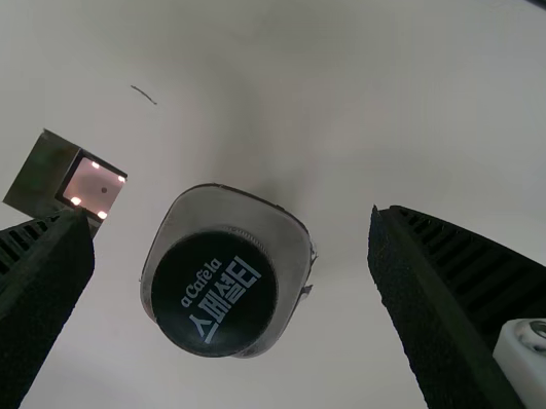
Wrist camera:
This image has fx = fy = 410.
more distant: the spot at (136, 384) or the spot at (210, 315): The spot at (136, 384)
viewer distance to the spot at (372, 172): 29.2 cm
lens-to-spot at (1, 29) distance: 28.0 cm
